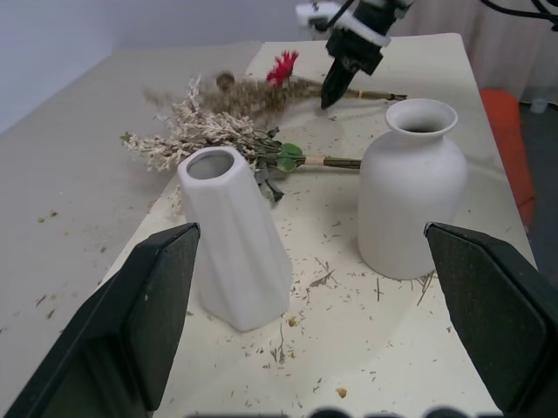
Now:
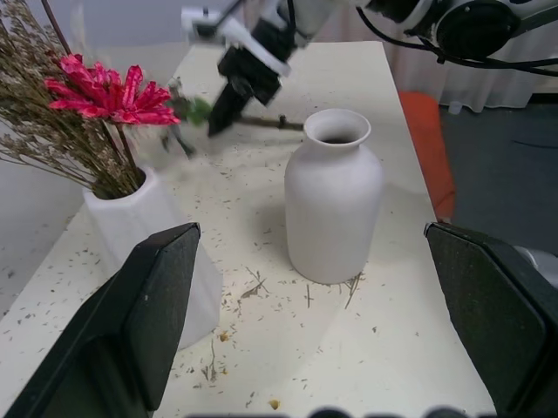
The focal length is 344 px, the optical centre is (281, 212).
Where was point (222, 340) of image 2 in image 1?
[291, 325]
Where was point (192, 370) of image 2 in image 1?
[261, 351]
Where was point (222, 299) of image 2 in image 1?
[291, 286]
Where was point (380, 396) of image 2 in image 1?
[454, 398]
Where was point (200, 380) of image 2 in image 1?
[269, 361]
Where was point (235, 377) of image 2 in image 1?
[303, 362]
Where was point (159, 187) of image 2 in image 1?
[245, 171]
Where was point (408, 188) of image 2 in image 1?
[488, 186]
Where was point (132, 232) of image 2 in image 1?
[219, 212]
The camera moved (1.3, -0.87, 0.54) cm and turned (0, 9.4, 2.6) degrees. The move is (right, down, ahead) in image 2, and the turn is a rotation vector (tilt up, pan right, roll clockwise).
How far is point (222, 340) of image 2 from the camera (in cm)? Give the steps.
Same point in image 1: (291, 325)
Lens distortion: small
With the camera's turn undone = (291, 325) rotated by (0, -9.4, -2.6) degrees = (239, 327)
Parallax in x = 239 - 222 = 17 px
Pixels from centre = 239 - 281 = -42 px
Depth = (focal length · move right - pixels from centre · move ahead) / parallax = (344 · 1.3 - (-42) · 0.54) / 17 = (447.2 - (-22.68)) / 17 = 469.88 / 17 = 27.6 cm
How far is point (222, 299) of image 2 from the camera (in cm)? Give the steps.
Same point in image 1: (291, 286)
Lens distortion: small
With the camera's turn undone = (291, 286) rotated by (0, -9.4, -2.6) degrees = (238, 287)
Parallax in x = 238 - 222 = 16 px
Pixels from centre = 238 - 281 = -43 px
Depth = (focal length · move right - pixels from centre · move ahead) / parallax = (344 · 1.3 - (-43) · 0.54) / 16 = (447.2 - (-23.22)) / 16 = 470.42 / 16 = 29.4 cm
